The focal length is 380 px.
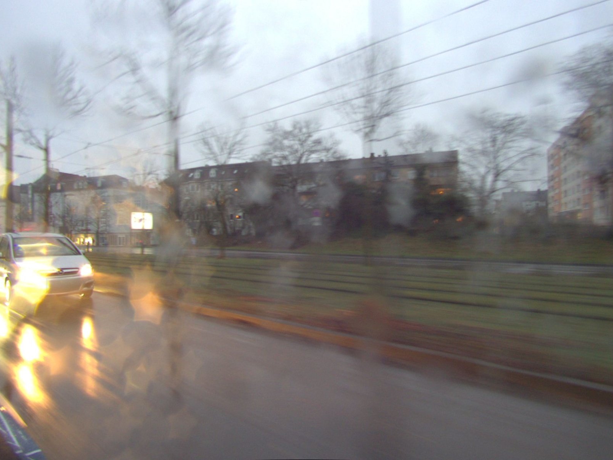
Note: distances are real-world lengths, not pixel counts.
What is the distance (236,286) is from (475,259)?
16146 millimetres

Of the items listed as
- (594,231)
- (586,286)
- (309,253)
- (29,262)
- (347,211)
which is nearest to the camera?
(29,262)

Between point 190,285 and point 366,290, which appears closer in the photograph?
point 366,290

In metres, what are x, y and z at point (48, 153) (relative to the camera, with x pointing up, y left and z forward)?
(3.25, 11.29, 16.72)

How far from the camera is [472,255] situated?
23324 mm

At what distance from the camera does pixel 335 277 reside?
41.2 ft

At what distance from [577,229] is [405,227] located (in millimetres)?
11150

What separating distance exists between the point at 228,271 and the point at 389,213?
62.1 ft

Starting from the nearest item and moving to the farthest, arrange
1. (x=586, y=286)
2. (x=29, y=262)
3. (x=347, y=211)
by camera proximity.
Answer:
1. (x=29, y=262)
2. (x=586, y=286)
3. (x=347, y=211)

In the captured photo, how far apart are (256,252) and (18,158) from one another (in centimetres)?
1973

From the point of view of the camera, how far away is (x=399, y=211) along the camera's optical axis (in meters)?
31.2

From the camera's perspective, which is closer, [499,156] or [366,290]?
[366,290]

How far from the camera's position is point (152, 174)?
1237 inches

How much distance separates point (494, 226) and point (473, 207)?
3019 millimetres

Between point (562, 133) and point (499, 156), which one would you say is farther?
point (499, 156)

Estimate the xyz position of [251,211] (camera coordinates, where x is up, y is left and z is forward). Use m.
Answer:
(2.55, 7.71, 53.48)

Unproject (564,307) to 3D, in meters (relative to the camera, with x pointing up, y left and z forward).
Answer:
(-1.38, -4.72, 7.02)

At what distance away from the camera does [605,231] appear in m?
21.1

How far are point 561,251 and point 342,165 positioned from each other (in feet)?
72.6

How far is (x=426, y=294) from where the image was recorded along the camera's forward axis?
8.75 m

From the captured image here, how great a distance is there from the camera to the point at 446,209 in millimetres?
28906

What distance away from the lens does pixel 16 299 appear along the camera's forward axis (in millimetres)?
8835

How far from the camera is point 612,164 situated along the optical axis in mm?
20550
